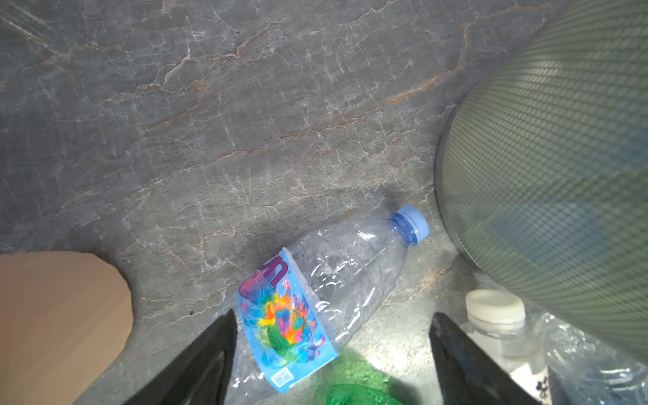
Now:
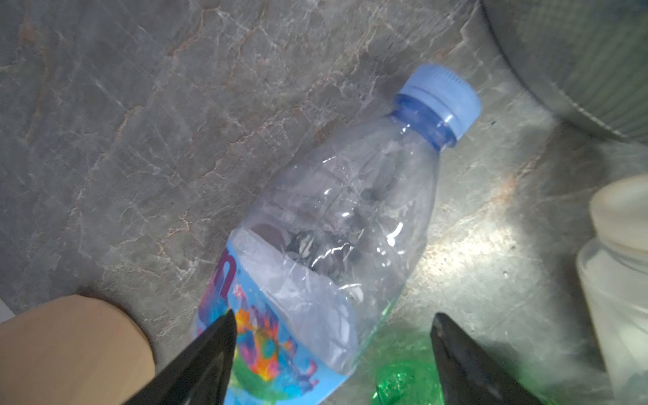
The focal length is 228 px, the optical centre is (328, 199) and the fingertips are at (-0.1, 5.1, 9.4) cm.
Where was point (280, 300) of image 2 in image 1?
[313, 295]
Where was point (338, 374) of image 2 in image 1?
[334, 351]
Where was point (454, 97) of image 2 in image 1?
[419, 223]
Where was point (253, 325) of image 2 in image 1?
[291, 307]
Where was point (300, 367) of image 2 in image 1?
[315, 339]
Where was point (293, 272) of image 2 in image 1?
[324, 282]
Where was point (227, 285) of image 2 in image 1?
[278, 278]
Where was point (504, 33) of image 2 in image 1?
[441, 205]
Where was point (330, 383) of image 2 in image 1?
[326, 357]
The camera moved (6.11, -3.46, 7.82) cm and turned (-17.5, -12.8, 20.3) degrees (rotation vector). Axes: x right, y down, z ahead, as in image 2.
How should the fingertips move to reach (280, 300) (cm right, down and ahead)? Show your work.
Match in image 1: (313, 295)
Lens distortion: small
Without the rotation = (313, 295) rotated by (17.5, 12.8, -20.3) degrees = (384, 213)
Disparity in x = 384 - 280 = 104 px
Pixels from centre = 384 - 328 = 56 px
Depth = (focal length × move right - pixels from centre × move ahead) / disparity = (228 × 6.11 - 56 × 7.82) / 104 = (1393.08 - 437.92) / 104 = 955.16 / 104 = 9.2 cm
Right of the camera ≈ -1.9 cm
Down from the camera ≈ 3.8 cm
Offset = (right, down, depth) - fingertips = (-1.9, 3.8, 9.2) - (-0.1, 5.1, 9.4) = (-1.8, -1.3, -0.2) cm
Between the fingers? maybe
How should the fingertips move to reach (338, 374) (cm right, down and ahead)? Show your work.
Match in image 1: (334, 351)
Lens distortion: small
Without the rotation = (334, 351) rotated by (17.5, 12.8, -20.3) degrees = (418, 253)
Disparity in y = 253 - 374 = -121 px
Pixels from centre = 253 - 199 = 54 px
Depth = (focal length × move down - pixels from centre × move ahead) / disparity = (228 × (-3.46) - 54 × 7.82) / (-121) = (-788.88 - 422.28) / (-121) = -1211.16 / (-121) = 10.0 cm
Right of the camera ≈ 0.4 cm
Down from the camera ≈ 7.2 cm
Offset = (right, down, depth) - fingertips = (0.4, 7.2, 10.0) - (-0.1, 5.1, 9.4) = (0.5, 2.1, 0.6) cm
Between the fingers? no
